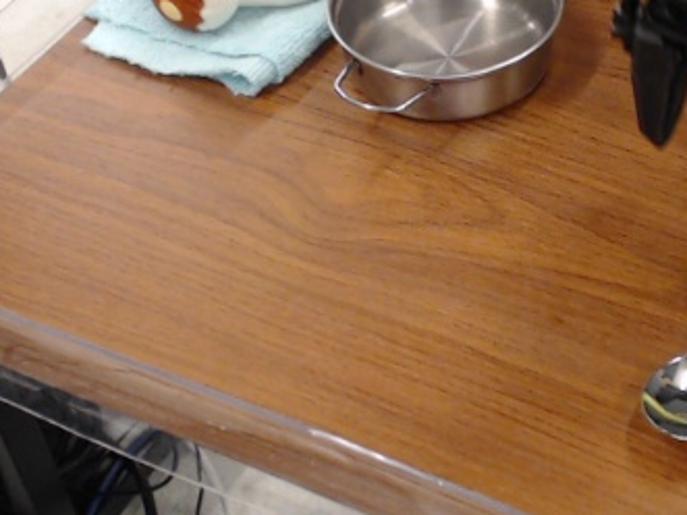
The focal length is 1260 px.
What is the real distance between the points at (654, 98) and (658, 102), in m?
0.002
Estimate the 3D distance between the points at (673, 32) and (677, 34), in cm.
0.2
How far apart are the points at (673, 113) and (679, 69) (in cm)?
1.9
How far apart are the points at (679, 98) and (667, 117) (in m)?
0.018
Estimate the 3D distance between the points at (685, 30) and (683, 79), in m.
0.035
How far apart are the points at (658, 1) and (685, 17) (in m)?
0.012
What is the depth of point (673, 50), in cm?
42.0
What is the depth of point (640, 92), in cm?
44.0
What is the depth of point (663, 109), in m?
0.442
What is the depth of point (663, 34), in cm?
41.9
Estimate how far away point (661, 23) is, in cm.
42.2
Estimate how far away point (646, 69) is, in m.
0.431
